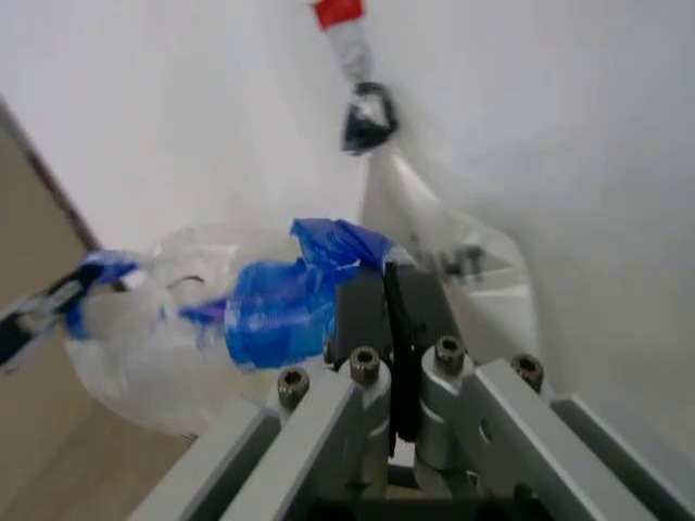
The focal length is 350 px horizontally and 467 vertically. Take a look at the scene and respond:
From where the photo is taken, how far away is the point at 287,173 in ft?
1.727

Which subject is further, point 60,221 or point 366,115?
point 60,221

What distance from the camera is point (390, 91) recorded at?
408 mm

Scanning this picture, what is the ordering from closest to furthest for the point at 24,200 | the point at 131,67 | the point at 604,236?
1. the point at 604,236
2. the point at 131,67
3. the point at 24,200

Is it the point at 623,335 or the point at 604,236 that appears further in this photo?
the point at 623,335

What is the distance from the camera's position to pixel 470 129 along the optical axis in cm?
39.1

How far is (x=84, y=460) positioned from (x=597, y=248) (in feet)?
6.814

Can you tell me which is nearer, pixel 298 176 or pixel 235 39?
pixel 235 39

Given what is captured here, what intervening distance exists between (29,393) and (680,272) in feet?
7.985

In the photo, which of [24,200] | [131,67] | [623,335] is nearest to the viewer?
[623,335]

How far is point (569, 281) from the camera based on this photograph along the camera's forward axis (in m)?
0.421

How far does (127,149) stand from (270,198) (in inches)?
12.25

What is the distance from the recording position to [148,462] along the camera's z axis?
4.604 ft

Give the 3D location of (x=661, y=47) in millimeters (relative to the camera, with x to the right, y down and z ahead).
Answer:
(271, -137, 298)

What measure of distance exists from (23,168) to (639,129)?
8.229 feet

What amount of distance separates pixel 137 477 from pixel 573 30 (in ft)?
5.500

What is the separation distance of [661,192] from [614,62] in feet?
0.370

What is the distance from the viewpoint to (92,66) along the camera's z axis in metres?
0.593

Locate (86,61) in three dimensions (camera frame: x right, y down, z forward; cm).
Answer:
(-43.7, -25.6, 59.4)

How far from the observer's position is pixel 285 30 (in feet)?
1.409

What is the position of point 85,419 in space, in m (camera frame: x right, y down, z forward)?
(-1.393, 0.636, 1.882)

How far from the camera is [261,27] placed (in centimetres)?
44.0

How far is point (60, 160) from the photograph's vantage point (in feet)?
2.544
